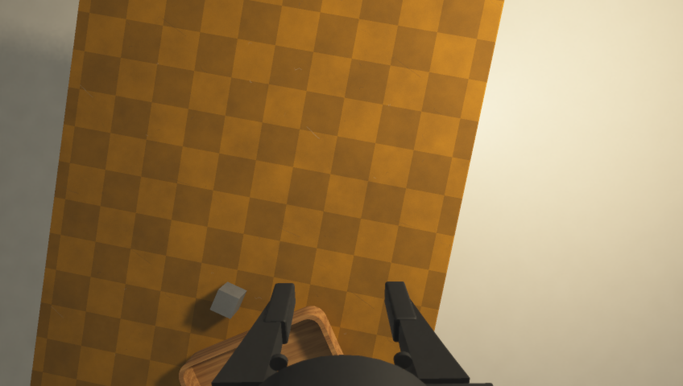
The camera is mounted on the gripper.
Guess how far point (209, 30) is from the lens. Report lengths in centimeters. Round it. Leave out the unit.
39
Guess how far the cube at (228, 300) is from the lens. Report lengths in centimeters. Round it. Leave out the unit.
38
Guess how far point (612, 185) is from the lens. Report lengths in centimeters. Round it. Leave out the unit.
100
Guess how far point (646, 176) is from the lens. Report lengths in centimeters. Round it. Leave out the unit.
99
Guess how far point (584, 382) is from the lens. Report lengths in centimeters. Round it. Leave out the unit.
104
